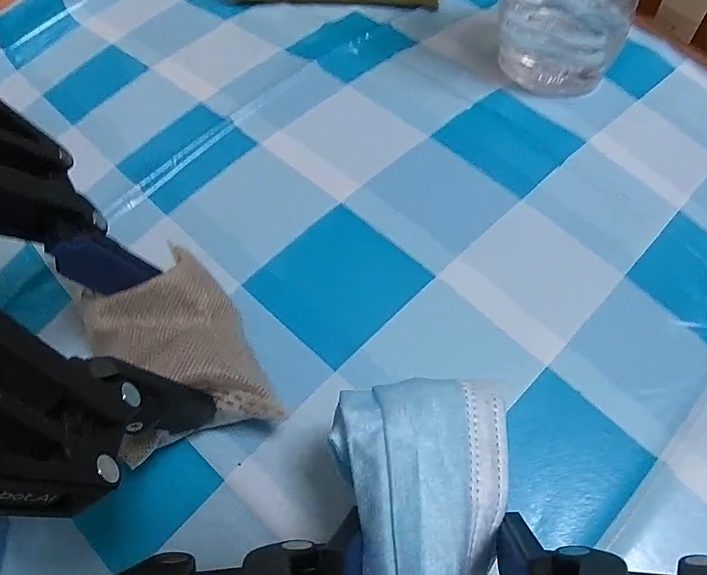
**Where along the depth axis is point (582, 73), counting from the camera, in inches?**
Approximately 10.2 inches

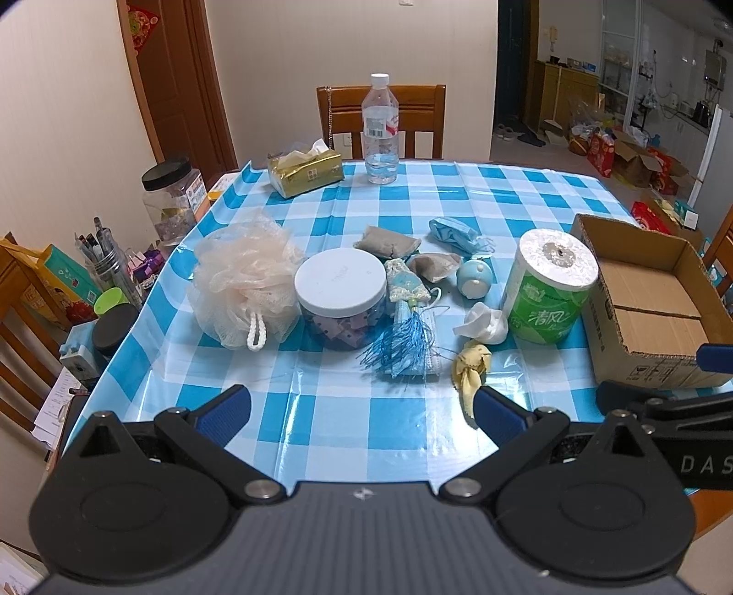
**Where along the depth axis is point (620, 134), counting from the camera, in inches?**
Approximately 91.2 inches

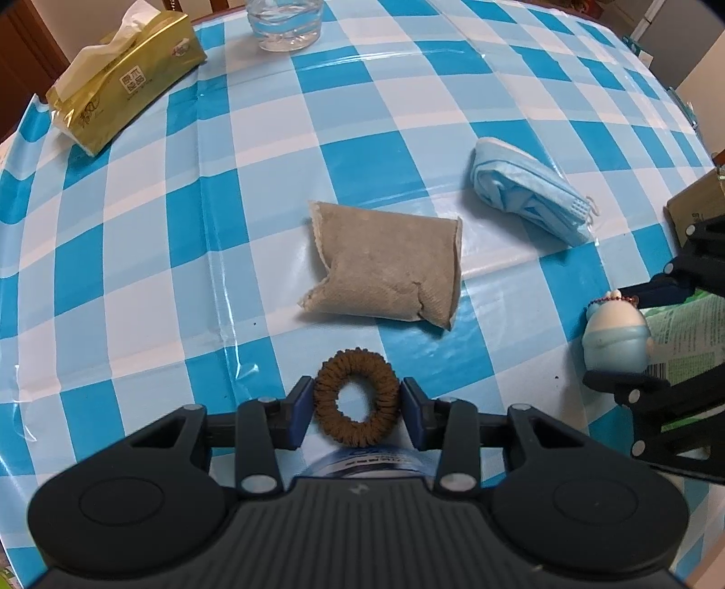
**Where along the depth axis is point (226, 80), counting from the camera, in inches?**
Approximately 8.6 inches

